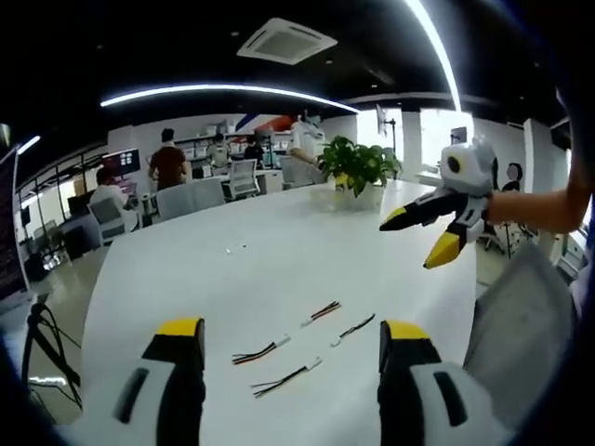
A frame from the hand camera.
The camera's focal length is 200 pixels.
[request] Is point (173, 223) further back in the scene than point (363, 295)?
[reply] yep
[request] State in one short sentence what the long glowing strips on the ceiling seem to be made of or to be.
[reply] They look like light strips with plastic covers.
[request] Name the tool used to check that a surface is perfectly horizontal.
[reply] A spirit level
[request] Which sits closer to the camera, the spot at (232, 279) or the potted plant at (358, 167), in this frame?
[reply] the spot at (232, 279)
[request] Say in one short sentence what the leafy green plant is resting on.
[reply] The plant is in a pot on the large white table.
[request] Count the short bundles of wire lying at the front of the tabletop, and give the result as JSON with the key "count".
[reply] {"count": 4}
